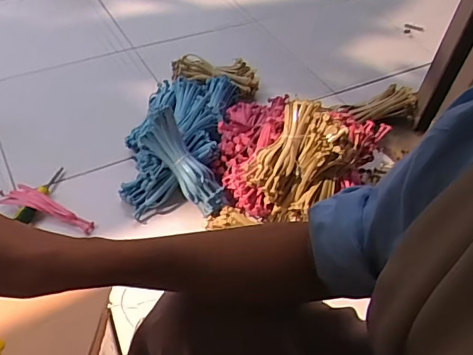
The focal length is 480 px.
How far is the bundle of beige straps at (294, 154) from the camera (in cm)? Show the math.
Edge pixels: (338, 119), (266, 221)
Physical size ≈ 23.0 cm
Size in the image = √((338 − 266)² + (221 − 119)²) = 125 px
Distance = focal length × physical size ÷ size in the image = 480 × 23.0 ÷ 125 = 88.3 cm
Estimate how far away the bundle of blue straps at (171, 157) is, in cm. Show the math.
Edge pixels: (209, 79), (209, 216)
Physical size ≈ 29.3 cm
Size in the image = 216 − 79 = 137 px
Distance = focal length × physical size ÷ size in the image = 480 × 29.3 ÷ 137 = 102.7 cm
